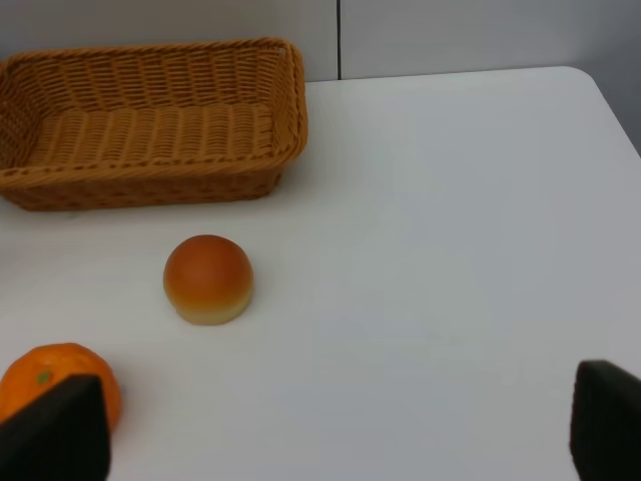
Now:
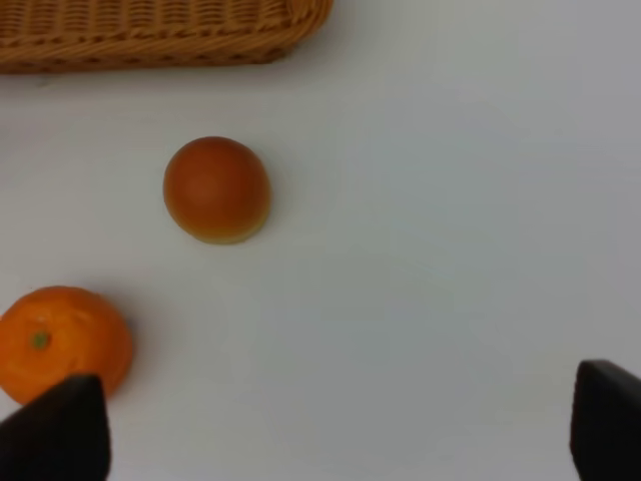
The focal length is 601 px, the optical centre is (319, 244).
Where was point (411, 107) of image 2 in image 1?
[372, 226]
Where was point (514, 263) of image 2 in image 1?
[466, 334]
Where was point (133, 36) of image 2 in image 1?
[153, 163]
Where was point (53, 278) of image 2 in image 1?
hidden
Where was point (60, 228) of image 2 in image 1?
[69, 319]
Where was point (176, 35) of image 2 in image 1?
[187, 162]
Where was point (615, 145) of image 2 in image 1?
[540, 248]
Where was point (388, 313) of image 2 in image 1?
[358, 376]
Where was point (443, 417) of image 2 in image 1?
[412, 464]
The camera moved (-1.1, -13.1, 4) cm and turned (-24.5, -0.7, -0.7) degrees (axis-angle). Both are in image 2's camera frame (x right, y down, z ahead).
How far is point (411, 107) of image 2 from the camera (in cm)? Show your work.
In image 1: (372, 226)
Lens distortion: small
With the camera's turn undone = (372, 226) rotated by (24.5, 0.7, 0.7) degrees = (388, -51)
Disparity in y = -51 - 107 = -158 px
Pixels from centre = -51 - 244 = -295 px
Depth = (focal length * move down - pixels from centre * move ahead) / disparity = (601 * (-13.1) - (-295) * 4) / (-158) = (-7873.1 - (-1180)) / (-158) = -6693.1 / (-158) = 42.4 cm
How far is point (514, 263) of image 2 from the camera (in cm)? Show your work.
In image 1: (466, 334)
Lens distortion: small
With the camera's turn undone = (466, 334) rotated by (24.5, 0.7, 0.7) degrees = (479, 74)
Disparity in y = 74 - 263 = -189 px
Pixels from centre = 74 - 244 = -170 px
Depth = (focal length * move down - pixels from centre * move ahead) / disparity = (601 * (-13.1) - (-170) * 4) / (-189) = (-7873.1 - (-680)) / (-189) = -7193.1 / (-189) = 38.1 cm
